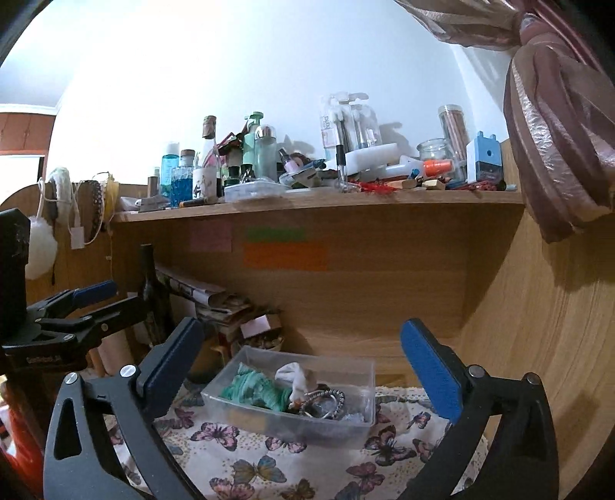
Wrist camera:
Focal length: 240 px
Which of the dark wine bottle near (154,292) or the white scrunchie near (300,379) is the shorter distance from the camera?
white scrunchie
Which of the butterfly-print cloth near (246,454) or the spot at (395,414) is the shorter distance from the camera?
butterfly-print cloth near (246,454)
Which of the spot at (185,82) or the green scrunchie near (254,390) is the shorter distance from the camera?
green scrunchie near (254,390)
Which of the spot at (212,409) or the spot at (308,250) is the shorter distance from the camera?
spot at (212,409)
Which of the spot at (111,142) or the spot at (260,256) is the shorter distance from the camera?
spot at (260,256)
